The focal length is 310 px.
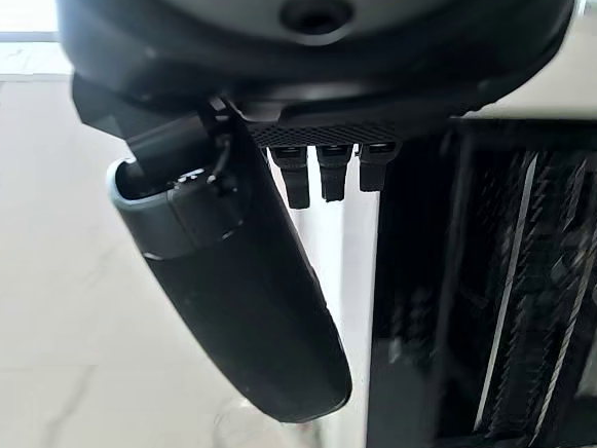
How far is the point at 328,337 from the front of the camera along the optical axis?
9.0 cm

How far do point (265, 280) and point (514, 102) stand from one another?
0.400 meters

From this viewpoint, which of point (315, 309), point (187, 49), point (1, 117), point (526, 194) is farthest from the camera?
point (1, 117)

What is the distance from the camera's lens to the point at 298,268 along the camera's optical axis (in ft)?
0.252

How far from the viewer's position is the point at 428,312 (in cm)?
42.1

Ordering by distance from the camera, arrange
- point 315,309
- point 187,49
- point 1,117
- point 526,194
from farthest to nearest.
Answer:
1. point 1,117
2. point 526,194
3. point 315,309
4. point 187,49

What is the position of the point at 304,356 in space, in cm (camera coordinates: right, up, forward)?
(0.2, -3.6, 8.3)

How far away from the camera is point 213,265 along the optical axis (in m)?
0.065

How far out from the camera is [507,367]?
469 mm

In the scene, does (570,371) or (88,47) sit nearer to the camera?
(88,47)

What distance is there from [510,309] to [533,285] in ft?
0.149

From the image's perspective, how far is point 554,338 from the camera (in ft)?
1.495

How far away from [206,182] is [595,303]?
589mm

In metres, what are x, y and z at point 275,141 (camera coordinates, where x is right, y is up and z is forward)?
(-0.006, 0.023, 0.087)

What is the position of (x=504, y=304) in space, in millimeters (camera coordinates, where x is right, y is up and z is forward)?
(285, -112, 434)

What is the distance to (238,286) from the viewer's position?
0.222 feet

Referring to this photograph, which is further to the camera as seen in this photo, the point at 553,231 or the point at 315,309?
the point at 553,231

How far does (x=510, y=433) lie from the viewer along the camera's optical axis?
0.502 m

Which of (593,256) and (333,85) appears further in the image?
(593,256)

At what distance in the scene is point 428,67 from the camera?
49 millimetres

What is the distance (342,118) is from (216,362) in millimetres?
68

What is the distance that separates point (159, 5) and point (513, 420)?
0.677 meters

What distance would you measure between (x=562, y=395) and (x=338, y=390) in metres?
0.596
